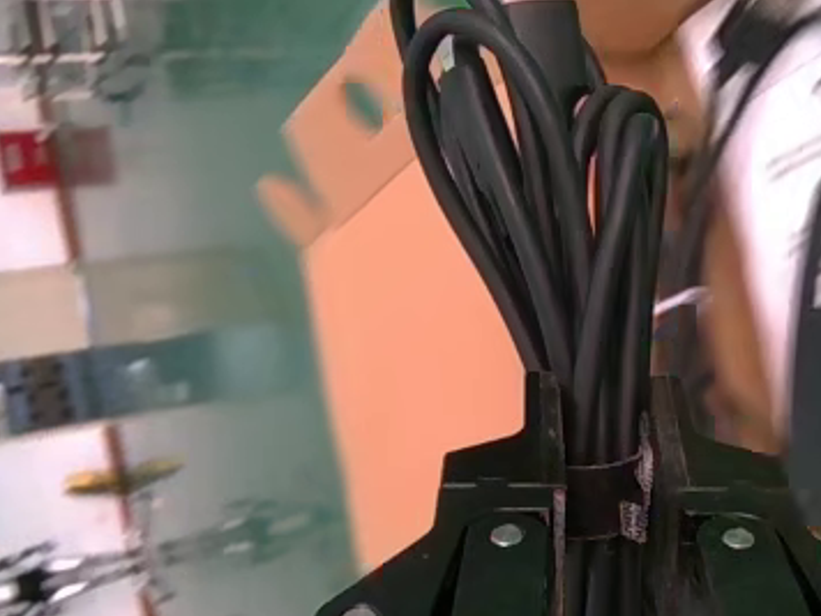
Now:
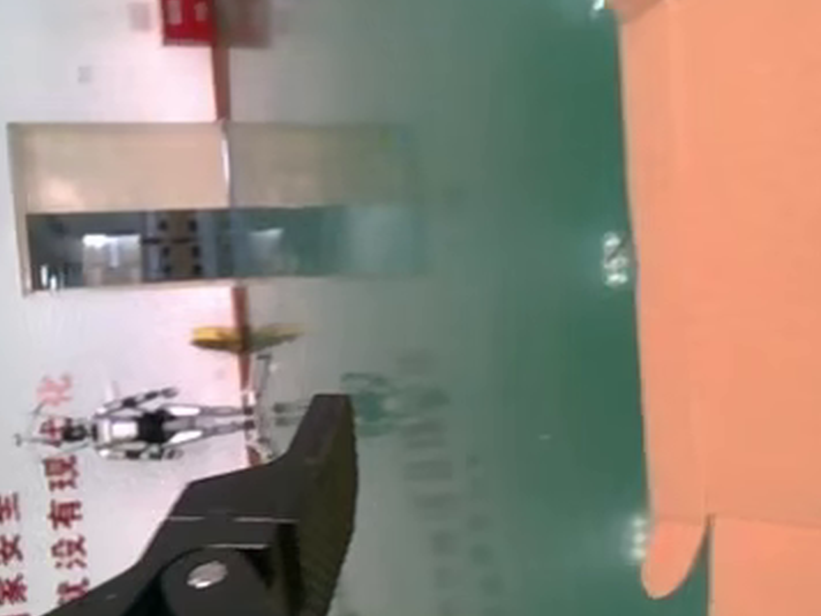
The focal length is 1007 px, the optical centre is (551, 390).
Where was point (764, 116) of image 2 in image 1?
[416, 338]
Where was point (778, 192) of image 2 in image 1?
[435, 410]
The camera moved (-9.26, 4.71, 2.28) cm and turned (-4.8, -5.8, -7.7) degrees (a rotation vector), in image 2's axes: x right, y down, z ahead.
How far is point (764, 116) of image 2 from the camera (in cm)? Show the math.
In image 1: (416, 338)
Lens distortion: small
Without the rotation = (416, 338) rotated by (4.8, 5.8, 7.7) degrees = (532, 243)
Parallax in x = 532 - 764 = -232 px
Pixels from centre = 532 - 551 = -19 px
Depth = (focal length * move right - pixels from centre * move ahead) / parallax = (1007 * (-9.26) - (-19) * 2.28) / (-232) = (-9324.82 - (-43.32)) / (-232) = -9281.5 / (-232) = 40.0 cm
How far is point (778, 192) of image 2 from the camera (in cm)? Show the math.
In image 1: (435, 410)
Lens distortion: small
Without the rotation = (435, 410) rotated by (4.8, 5.8, 7.7) degrees = (541, 317)
Parallax in x = 541 - 778 = -237 px
Pixels from centre = 541 - 551 = -10 px
Depth = (focal length * move right - pixels from centre * move ahead) / parallax = (1007 * (-9.26) - (-10) * 2.28) / (-237) = (-9324.82 - (-22.8)) / (-237) = -9302.02 / (-237) = 39.2 cm
